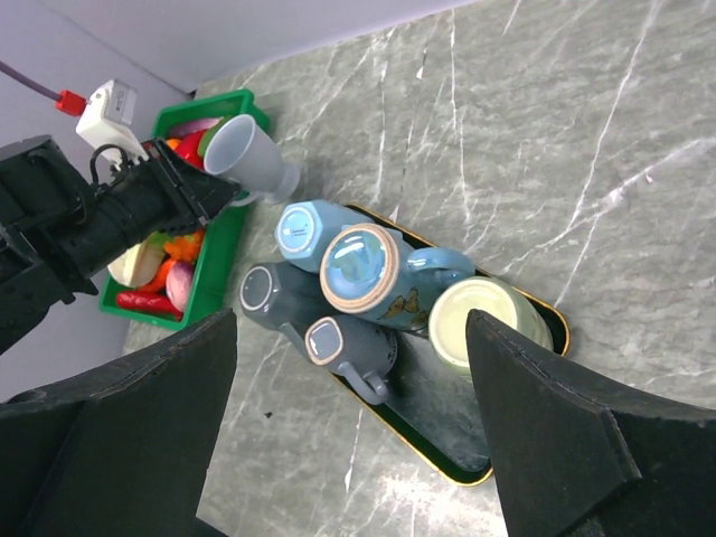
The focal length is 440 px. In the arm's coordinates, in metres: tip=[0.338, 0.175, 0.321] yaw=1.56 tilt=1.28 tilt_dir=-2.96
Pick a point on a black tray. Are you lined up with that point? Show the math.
Black tray: pixel (431, 408)
Going straight down, the gripper lands at: (549, 385)
Gap right in the picture: about -0.115 m
Gap up in the picture: about -0.018 m
Picture right, in the arm's axes = (cos(yaw), sin(yaw)) = (cos(1.56), sin(1.56)) = (0.011, 1.000)
Picture up, in the arm's axes = (-sin(yaw), cos(yaw)) = (-1.000, 0.011)
Move = gap right * picture right + gap up * picture up = -0.115 * (0.011, 1.000) + (-0.018) * (-1.000, 0.011) = (0.017, -0.115) m
Target = tip + move = (0.338, 0.175) + (0.017, -0.115) = (0.355, 0.060) m
Distance to move = sqrt(0.017^2 + (-0.115)^2) = 0.116 m
Lined up (within 0.02 m)? 0.116 >= 0.02, so no
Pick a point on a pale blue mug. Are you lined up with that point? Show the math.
Pale blue mug: pixel (309, 224)
Going straight down, the gripper lands at: (549, 385)
Gap right in the picture: about -0.180 m
Gap up in the picture: about 0.153 m
Picture right, in the arm's axes = (cos(yaw), sin(yaw)) = (cos(1.56), sin(1.56)) = (0.011, 1.000)
Picture up, in the arm's axes = (-sin(yaw), cos(yaw)) = (-1.000, 0.011)
Move = gap right * picture right + gap up * picture up = -0.180 * (0.011, 1.000) + 0.153 * (-1.000, 0.011) = (-0.155, -0.178) m
Target = tip + move = (0.338, 0.175) + (-0.155, -0.178) = (0.183, -0.003) m
Distance to move = sqrt((-0.155)^2 + (-0.178)^2) = 0.236 m
Lined up (within 0.02 m)? 0.236 >= 0.02, so no
